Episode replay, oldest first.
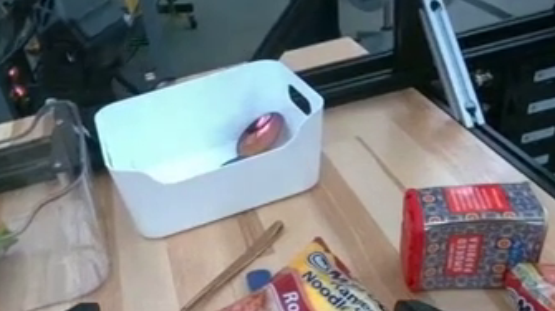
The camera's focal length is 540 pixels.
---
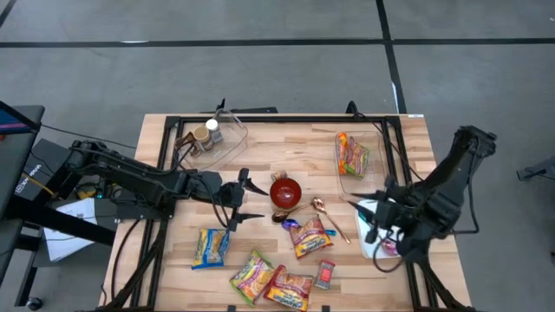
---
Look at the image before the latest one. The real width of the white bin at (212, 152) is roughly 186 millimeters.
